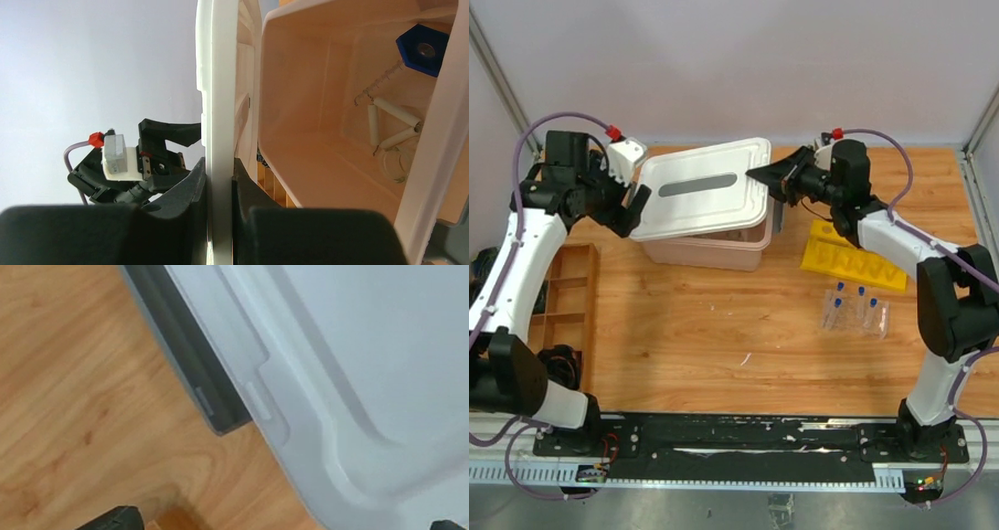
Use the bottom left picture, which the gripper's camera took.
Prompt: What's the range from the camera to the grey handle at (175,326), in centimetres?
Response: 24 cm, roughly.

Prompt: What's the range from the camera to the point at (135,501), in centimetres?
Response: 38 cm, roughly.

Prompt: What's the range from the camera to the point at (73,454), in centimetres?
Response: 39 cm, roughly.

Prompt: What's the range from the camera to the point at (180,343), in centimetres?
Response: 23 cm, roughly.

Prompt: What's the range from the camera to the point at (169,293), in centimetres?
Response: 24 cm, roughly.

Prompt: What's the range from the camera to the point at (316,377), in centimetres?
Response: 20 cm, roughly.

